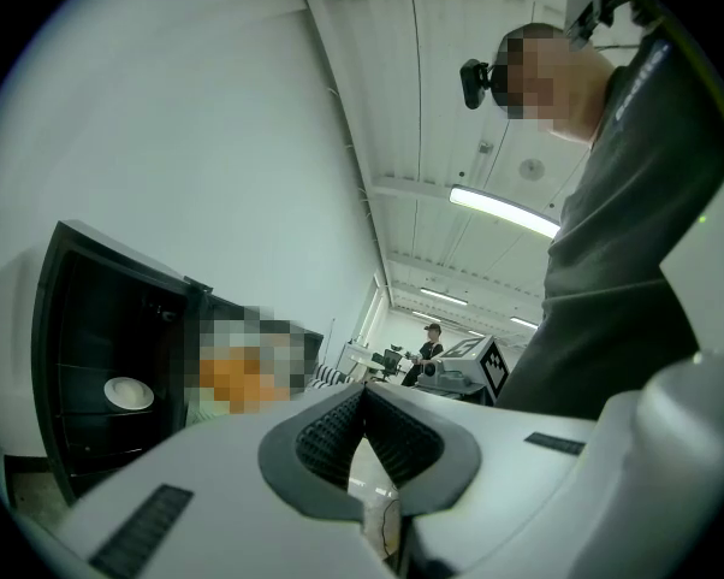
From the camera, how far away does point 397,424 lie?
0.067 m

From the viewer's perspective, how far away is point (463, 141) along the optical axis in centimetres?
122.2

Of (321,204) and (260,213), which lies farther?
(321,204)

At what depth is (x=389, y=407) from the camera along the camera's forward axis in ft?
0.244

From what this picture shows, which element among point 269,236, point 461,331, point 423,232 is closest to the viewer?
point 269,236

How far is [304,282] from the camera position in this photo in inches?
65.85

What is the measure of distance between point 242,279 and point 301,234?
2.042 ft

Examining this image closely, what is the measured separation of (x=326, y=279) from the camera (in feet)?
6.579

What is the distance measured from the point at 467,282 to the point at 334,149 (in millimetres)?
2982

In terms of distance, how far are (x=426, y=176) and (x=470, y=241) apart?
3.930 ft

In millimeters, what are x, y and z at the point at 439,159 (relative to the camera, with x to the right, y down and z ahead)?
(771, -1301, 1509)

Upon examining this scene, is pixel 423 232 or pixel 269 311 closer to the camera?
pixel 269 311

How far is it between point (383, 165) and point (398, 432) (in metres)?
2.332

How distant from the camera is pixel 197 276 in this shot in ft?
2.502

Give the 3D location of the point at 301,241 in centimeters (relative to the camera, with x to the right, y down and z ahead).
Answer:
(-51.3, -40.8, 146.6)

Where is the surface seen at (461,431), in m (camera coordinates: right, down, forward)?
(0.033, 0.047, 0.047)

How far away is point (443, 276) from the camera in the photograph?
3.272 m

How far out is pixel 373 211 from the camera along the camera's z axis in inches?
93.87

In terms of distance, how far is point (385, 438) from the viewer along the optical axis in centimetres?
7.4

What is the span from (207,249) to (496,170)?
2.351 meters

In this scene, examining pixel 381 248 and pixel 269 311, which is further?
pixel 381 248

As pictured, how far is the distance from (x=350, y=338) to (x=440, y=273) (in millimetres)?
2099

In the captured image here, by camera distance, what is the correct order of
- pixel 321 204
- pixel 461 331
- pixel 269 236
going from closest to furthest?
pixel 269 236, pixel 321 204, pixel 461 331
